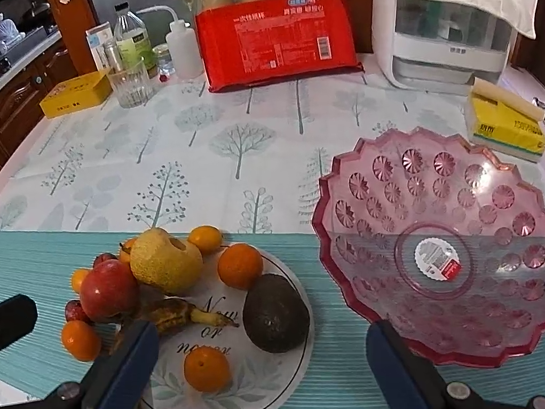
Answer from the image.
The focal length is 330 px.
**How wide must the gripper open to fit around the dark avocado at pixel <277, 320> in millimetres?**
53

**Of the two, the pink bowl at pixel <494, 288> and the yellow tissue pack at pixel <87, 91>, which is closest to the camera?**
pink bowl

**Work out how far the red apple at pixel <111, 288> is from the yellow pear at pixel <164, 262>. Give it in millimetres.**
60

